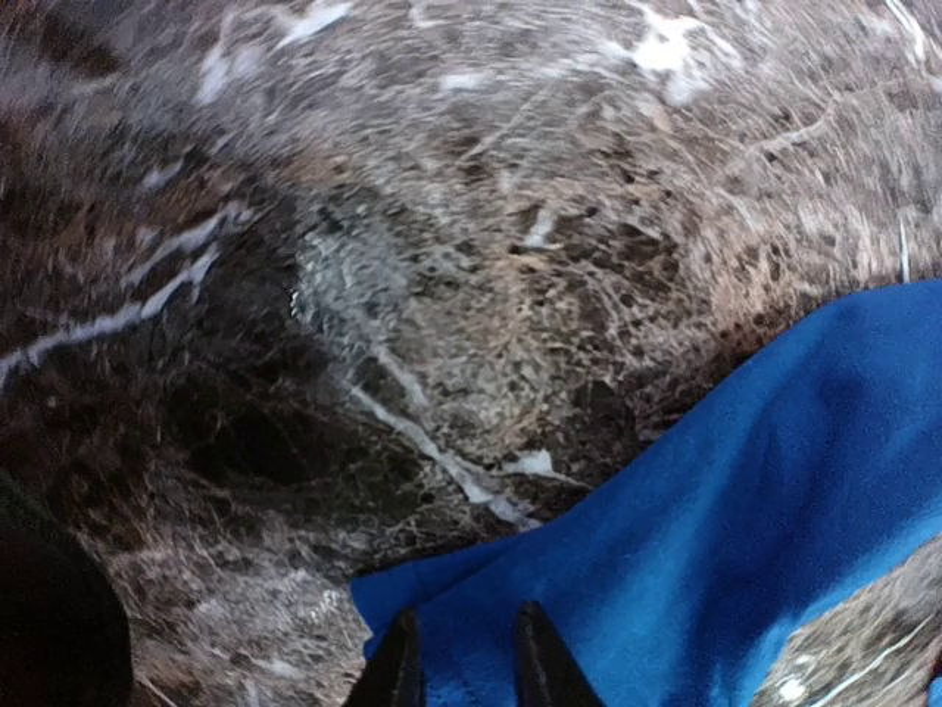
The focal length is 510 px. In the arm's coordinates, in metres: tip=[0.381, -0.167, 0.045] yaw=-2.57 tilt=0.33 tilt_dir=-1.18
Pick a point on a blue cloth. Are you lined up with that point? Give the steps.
Blue cloth: at (792, 486)
Spot straight below the gripper: (464, 570)
Error right in the image ≈ 0.090 m
Error up in the image ≈ 0.014 m
Image right, in the arm's axes = (cos(yaw), sin(yaw)) = (cos(-2.57), sin(-2.57)) = (-0.841, -0.541)
Image up, in the arm's axes = (-sin(yaw), cos(yaw)) = (0.541, -0.841)
Move = error right · image right + error up · image up = 0.090 · (-0.841, -0.541) + 0.014 · (0.541, -0.841) = (-0.068, -0.060) m
Target = tip + move = (0.381, -0.167) + (-0.068, -0.060) = (0.313, -0.227) m
Distance to move = √((-0.068)² + (-0.060)²) = 0.091 m
Lined up (within 0.02 m)? 0.091 ≥ 0.02, so no
